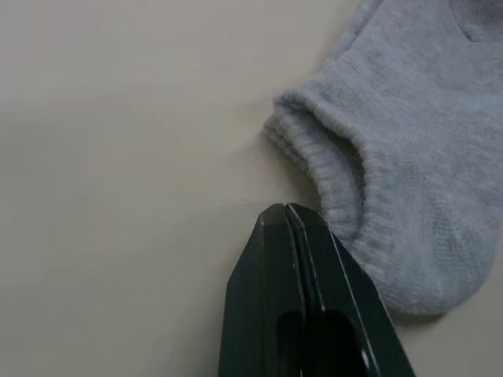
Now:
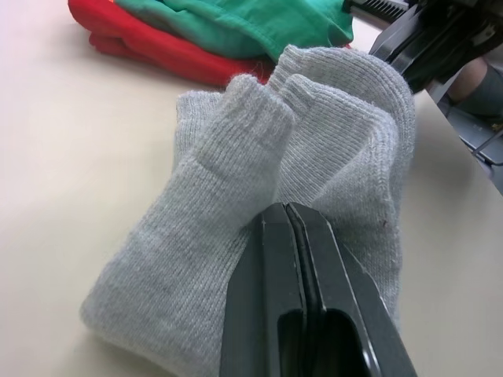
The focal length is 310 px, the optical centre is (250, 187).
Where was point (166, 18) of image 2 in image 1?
out of view
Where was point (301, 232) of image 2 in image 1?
on the gripper
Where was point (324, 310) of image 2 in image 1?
on the gripper
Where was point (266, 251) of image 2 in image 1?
on the gripper
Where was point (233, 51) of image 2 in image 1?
out of view
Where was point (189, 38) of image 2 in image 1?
out of view
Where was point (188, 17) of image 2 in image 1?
out of view
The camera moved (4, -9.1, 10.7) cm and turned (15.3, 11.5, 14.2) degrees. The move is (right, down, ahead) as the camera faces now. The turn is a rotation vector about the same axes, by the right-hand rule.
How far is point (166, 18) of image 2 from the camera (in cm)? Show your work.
In image 1: out of view, so can't triangulate
Estimated depth ≈ 20.2 cm
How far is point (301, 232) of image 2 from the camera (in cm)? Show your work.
In image 1: it moves with the camera, so can't triangulate
Estimated depth ≈ 7.3 cm
